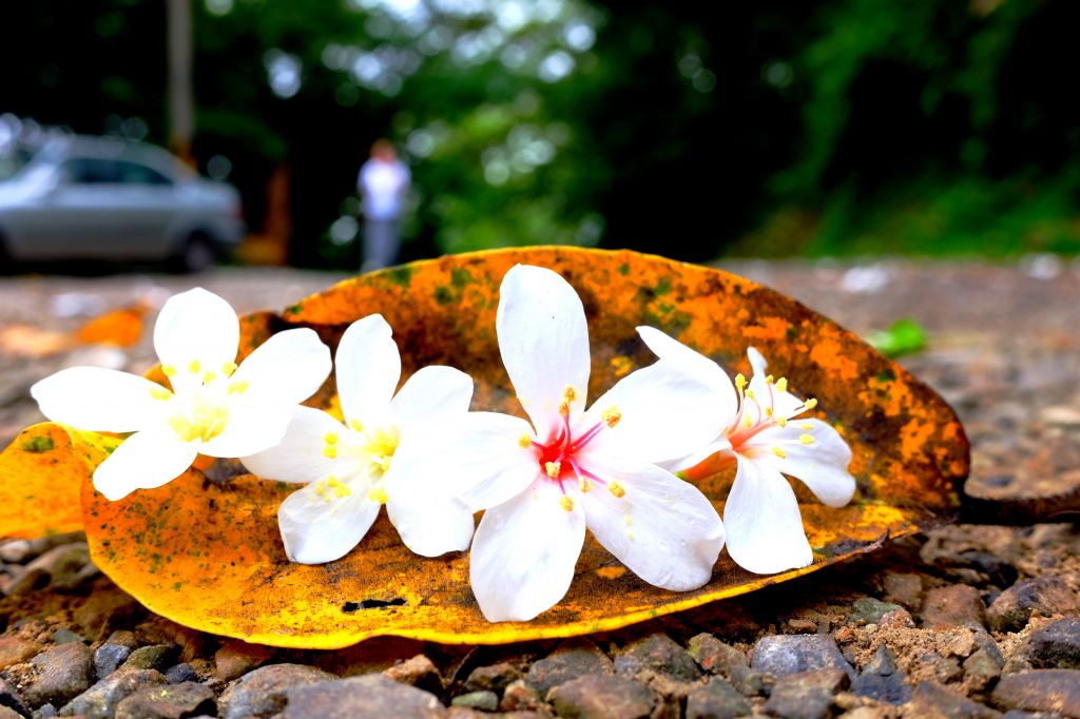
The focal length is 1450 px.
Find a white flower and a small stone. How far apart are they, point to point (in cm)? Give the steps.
White flower: at (579, 463), depth ≈ 21.1 cm
Small stone: at (360, 700), depth ≈ 19.3 cm
Difference across the image ≈ 4.2 cm
Depth difference = 21.1 - 19.3 = 1.8 cm
Distance = sqrt(difference across the image^2 + depth difference^2) = sqrt(4.2^2 + 1.8^2) = 4.6 cm
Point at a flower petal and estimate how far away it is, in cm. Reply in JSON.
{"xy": [543, 343], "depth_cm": 20.9}
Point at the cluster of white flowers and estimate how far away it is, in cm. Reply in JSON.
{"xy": [479, 447], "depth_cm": 20.3}
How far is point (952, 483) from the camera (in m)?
0.238
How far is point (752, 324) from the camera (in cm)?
24.2
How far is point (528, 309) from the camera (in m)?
0.209
